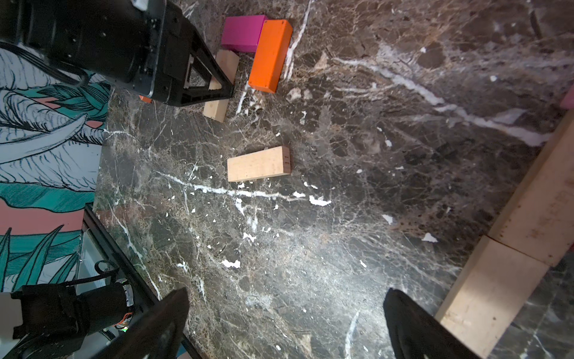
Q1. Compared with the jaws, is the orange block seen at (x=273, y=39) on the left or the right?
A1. left

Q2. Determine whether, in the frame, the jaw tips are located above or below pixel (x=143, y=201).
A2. below

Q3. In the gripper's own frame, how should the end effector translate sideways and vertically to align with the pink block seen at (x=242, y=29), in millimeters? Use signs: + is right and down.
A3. [-48, -132]

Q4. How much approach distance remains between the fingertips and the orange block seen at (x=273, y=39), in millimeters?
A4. 175

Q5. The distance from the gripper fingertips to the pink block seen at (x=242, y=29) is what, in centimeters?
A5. 25.1

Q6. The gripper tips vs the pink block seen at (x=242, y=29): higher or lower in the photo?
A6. lower

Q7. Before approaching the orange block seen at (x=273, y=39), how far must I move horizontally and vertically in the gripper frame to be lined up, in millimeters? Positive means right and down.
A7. [-12, -119]

